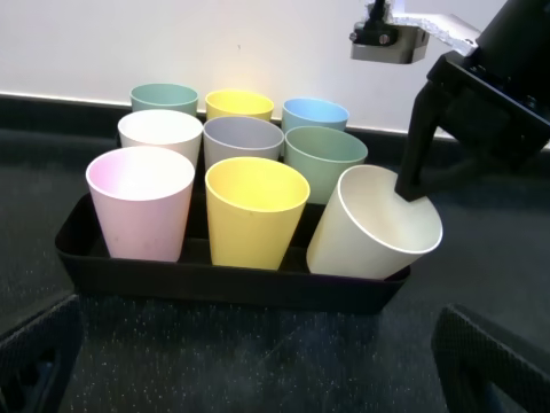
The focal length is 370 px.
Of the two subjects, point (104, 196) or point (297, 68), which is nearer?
point (104, 196)

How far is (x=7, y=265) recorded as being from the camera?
0.914 feet

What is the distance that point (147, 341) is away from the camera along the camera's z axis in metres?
0.246

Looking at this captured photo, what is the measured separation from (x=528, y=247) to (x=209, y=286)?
0.361 m

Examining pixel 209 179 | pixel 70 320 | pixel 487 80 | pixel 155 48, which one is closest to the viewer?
pixel 70 320

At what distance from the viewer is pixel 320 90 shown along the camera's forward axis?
526 mm

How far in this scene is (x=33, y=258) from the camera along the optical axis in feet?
0.949

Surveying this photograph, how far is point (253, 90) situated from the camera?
0.516 meters

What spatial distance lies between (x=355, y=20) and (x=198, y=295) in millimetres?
400

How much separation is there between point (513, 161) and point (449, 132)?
0.113ft

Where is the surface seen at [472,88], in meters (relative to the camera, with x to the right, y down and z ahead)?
(0.101, -0.060, 0.199)

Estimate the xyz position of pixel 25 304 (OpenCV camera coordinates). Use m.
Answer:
(-0.181, 0.071, 0.252)

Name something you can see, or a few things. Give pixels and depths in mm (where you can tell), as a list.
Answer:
- sage cup (164, 98)
- yellow cup (238, 103)
- green cup (324, 146): 383 mm
- pink cup (141, 201): 232 mm
- black tray (224, 285): 271 mm
- grey cup (242, 137): 371 mm

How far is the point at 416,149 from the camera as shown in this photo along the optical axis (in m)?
0.237

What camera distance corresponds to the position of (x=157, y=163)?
0.293 meters

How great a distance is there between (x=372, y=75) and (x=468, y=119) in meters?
0.346

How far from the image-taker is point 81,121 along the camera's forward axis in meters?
0.480

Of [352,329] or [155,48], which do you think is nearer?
[352,329]
